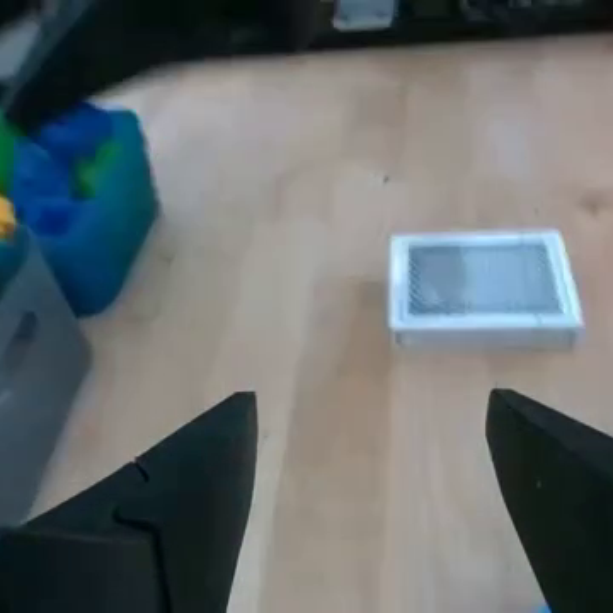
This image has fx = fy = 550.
- the card pack grip opening: 9.2 cm
- the card pack camera range: 28.1 cm
